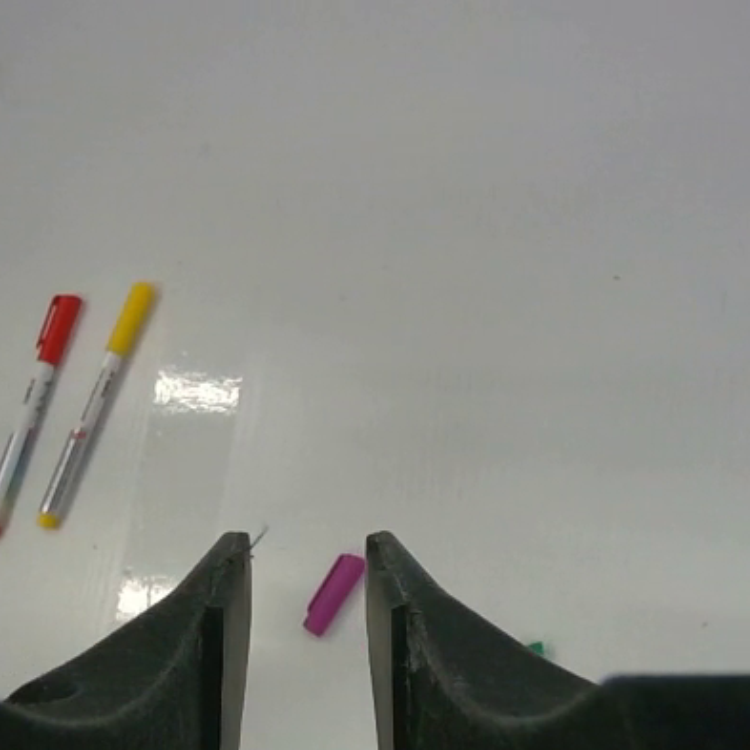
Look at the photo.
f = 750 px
left or right from the gripper to the yellow-capped pen at 140,300 ... left
fingertips to the red-capped pen at 63,310 along approach axis ... 248mm
the purple cap at 340,583 left-right relation to gripper ... right
the purple cap at 340,583 forward separation from the jaw tips along the approach axis ... 96mm
